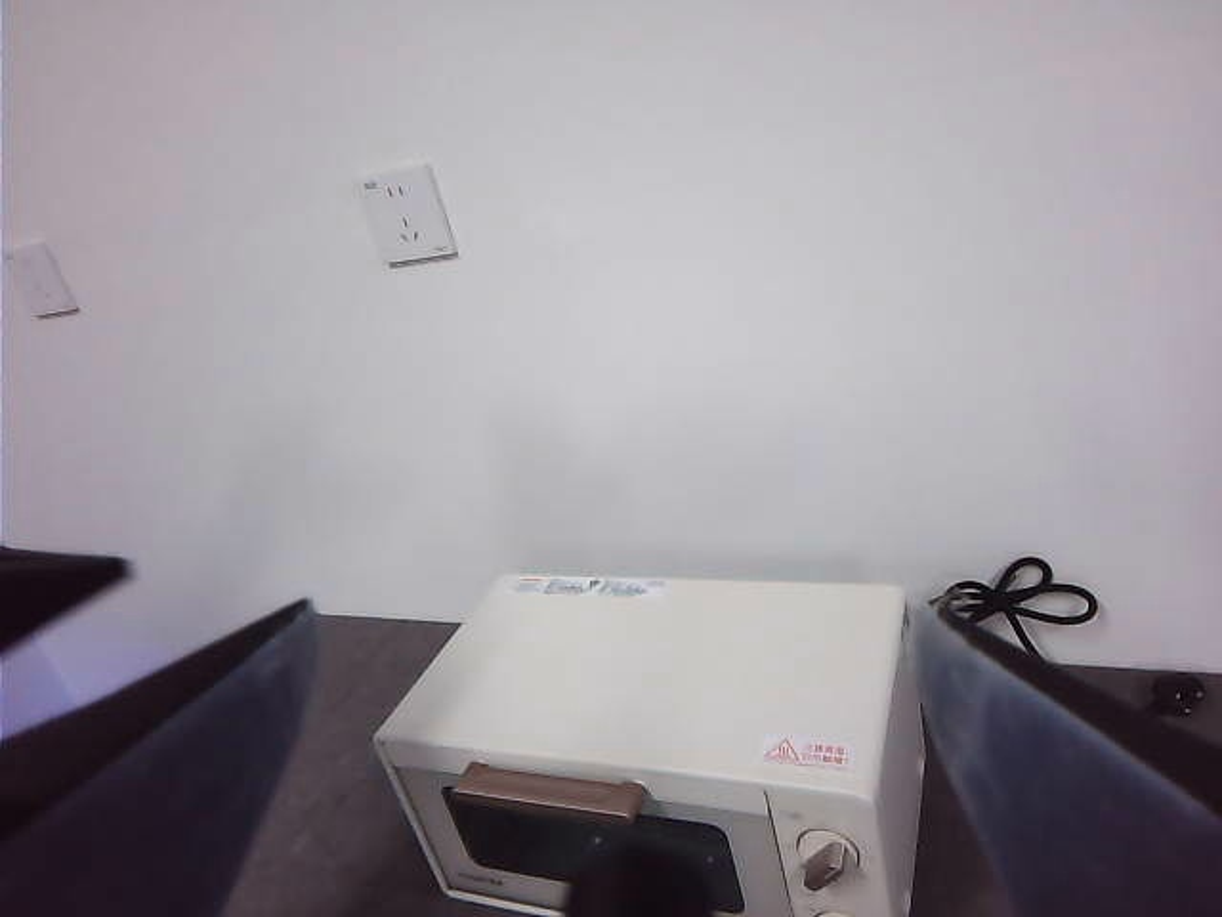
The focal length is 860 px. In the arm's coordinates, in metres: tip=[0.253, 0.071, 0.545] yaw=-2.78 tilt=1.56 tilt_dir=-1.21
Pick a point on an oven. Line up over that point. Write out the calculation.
Oven: at (669, 755)
Where the gripper would land: below the image
Offset right in the image ≈ -0.016 m
Offset up in the image ≈ 0.326 m
Image right, in the arm's axes = (cos(yaw), sin(yaw)) = (cos(-2.78), sin(-2.78)) = (-0.935, -0.354)
Image up, in the arm's axes = (-sin(yaw), cos(yaw)) = (0.354, -0.935)
Move = offset right × image right + offset up × image up = -0.016 × (-0.935, -0.354) + 0.326 × (0.354, -0.935) = (0.130, -0.299) m
Target = tip + move = (0.253, 0.071) + (0.130, -0.299) = (0.383, -0.228) m
Distance to move = √(0.130² + (-0.299)²) = 0.326 m
Lined up to begin with (within 0.02 m)? 0.326 ≥ 0.02, so no
